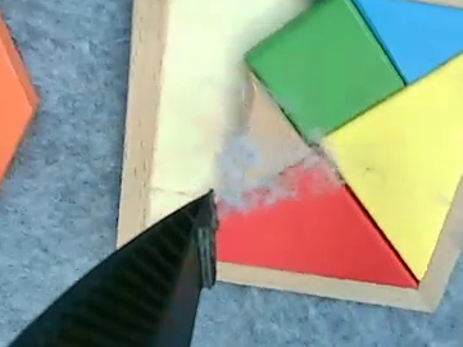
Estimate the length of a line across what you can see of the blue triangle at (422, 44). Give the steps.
Actual size ≈ 2.2 cm
Edge pixels: (417, 79), (429, 4)
Size in the image = √((429 − 417)² + (79 − 4)²) = 76 px
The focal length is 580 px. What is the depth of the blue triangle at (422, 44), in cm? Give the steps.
Depth = focal length × actual size ÷ size in the image = 580 × 2.2 ÷ 76 = 16.8 cm
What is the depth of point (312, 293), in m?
0.21
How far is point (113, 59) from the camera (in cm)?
18.3
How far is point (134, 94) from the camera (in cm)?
17.8
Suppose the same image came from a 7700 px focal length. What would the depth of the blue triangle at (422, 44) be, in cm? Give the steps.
Depth = focal length × actual size ÷ size in the image = 7700 × 2.2 ÷ 76 = 222.9 cm
